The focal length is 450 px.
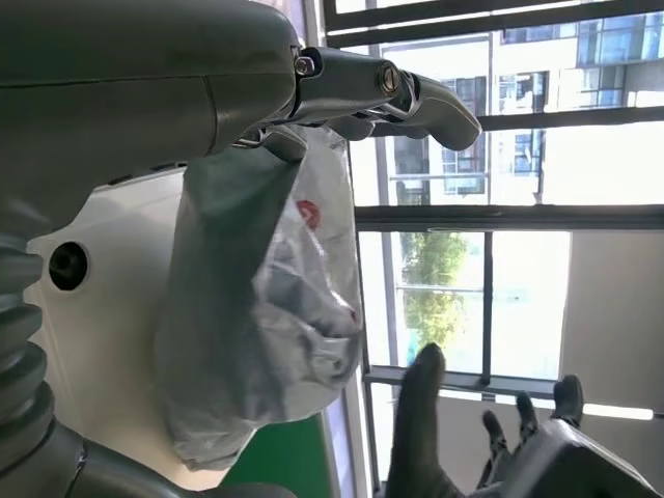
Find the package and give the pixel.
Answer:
[260,311]

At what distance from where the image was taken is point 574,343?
2600 millimetres

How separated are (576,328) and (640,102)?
4.186 feet

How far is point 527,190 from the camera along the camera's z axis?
2604mm

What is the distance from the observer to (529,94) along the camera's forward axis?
2.426 metres

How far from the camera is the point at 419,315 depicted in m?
3.230

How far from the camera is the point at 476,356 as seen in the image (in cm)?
314.9

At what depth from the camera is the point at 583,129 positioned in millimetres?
2391

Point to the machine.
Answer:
(116, 311)

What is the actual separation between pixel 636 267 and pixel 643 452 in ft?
4.058

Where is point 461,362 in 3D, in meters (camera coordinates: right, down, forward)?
(0.938, 0.824, 3.216)

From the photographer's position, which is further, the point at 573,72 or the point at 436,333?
the point at 436,333

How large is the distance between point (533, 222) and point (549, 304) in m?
0.589

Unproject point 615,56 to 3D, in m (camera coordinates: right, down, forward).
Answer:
(1.440, -0.978, 2.206)

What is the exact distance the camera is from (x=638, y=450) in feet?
8.791

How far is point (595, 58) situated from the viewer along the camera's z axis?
7.368ft

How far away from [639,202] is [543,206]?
494 millimetres

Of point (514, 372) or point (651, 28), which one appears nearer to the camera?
point (651, 28)
